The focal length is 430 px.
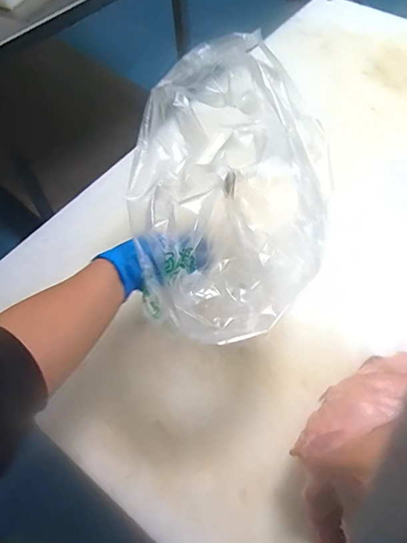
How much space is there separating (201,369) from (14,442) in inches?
13.00

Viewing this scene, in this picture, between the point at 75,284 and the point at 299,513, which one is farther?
the point at 299,513

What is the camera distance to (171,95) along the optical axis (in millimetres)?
607

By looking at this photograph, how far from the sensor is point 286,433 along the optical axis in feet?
1.796

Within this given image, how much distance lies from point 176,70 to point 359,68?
1.964ft

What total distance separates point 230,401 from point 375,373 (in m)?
0.195

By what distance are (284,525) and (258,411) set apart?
0.439ft

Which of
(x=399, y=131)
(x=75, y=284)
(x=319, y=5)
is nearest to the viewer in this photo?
(x=75, y=284)

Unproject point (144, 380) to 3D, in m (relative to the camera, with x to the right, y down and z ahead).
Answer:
(-0.085, 0.156, 0.621)

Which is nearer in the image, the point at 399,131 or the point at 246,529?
the point at 246,529

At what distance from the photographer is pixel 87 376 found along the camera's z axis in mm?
623

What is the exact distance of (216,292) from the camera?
0.482m

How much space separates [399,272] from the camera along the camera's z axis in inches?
27.34

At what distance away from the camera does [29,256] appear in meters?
0.759

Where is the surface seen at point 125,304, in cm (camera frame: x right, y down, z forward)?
(-12.3, 5.3, 68.2)

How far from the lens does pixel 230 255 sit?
0.592 metres

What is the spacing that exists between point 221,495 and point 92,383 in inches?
9.12

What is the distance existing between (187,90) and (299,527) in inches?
22.97

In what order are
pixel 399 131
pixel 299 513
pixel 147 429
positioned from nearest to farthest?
pixel 299 513, pixel 147 429, pixel 399 131

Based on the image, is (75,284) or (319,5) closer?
(75,284)

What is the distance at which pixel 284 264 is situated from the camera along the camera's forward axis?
508mm

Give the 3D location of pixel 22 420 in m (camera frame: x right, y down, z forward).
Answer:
(-0.140, 0.115, 0.335)

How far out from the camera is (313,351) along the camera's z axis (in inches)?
24.79
